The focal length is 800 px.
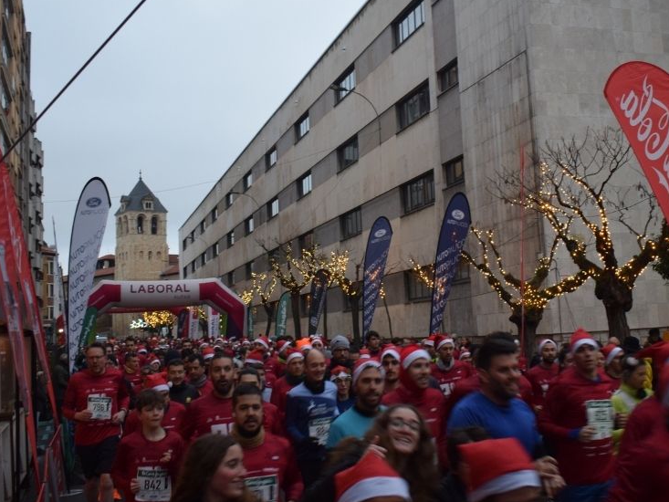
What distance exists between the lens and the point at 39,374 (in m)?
20.4

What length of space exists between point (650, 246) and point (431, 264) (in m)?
13.3

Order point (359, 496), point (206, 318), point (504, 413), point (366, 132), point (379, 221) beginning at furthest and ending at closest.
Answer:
point (206, 318), point (366, 132), point (379, 221), point (504, 413), point (359, 496)

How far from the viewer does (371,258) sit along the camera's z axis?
67.5 ft

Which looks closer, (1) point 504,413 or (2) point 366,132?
(1) point 504,413

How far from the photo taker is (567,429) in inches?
248

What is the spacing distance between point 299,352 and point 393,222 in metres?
26.1

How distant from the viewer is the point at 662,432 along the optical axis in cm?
387

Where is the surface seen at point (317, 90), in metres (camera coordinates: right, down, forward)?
(-0.98, -9.36, 47.33)

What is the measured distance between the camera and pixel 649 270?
25.5 m

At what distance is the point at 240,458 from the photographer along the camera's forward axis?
3680mm

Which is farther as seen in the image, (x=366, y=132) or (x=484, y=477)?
(x=366, y=132)

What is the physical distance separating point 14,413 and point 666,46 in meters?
23.7

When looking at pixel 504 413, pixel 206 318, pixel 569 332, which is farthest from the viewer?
pixel 206 318

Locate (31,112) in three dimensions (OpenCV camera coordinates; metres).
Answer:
(-20.31, -9.31, 56.00)

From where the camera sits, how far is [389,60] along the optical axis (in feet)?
118

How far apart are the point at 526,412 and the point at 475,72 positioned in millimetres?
24844

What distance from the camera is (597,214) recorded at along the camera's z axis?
25342 millimetres

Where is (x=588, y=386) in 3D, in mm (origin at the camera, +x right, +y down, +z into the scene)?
(2070, 1106, 6421)

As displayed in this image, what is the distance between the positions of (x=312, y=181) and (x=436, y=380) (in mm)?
38279

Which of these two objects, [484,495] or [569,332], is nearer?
[484,495]

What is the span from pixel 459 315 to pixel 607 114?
29.5ft

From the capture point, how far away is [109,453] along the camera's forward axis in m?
9.39
